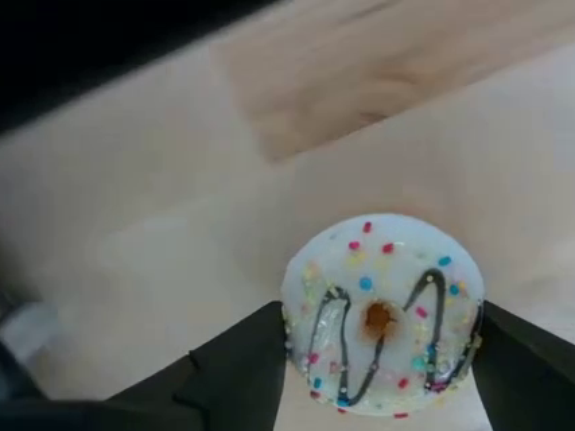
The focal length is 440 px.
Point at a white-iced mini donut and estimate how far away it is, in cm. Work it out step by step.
Location: (384, 284)
Opposite edges: (373, 413), (389, 215)
Apparent size = √((389 - 373)² + (413 - 215)²) = 199 px
Real size ≈ 4.3 cm
Depth = focal length · real size / apparent size = 440 · 4.3 / 199 = 9.5 cm
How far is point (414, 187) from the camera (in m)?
0.107
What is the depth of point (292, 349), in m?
0.098
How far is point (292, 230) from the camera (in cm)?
11.4
